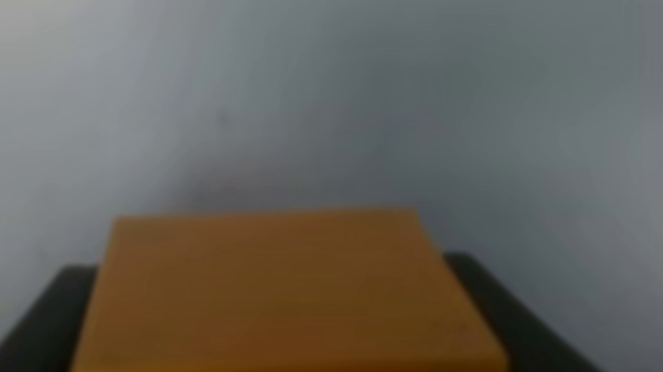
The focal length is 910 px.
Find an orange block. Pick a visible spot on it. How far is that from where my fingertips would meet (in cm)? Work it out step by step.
Where the fingertips would meet: at (247, 305), depth ≈ 12.0 cm
Orange block: at (296, 323), depth ≈ 10.4 cm
Ahead = object depth − fingertip depth = 10.4 − 12.0 = -1.6 cm
Right of the fingertips ≈ 0.5 cm
Down from the fingertips ≈ -0.2 cm
Straight-line distance = √(ahead² + right² + down²) = √((-1.6)² + 0.5² + (-0.2)²) = 1.7 cm
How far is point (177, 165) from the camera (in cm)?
16.7
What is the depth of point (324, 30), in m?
0.168
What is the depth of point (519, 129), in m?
0.174
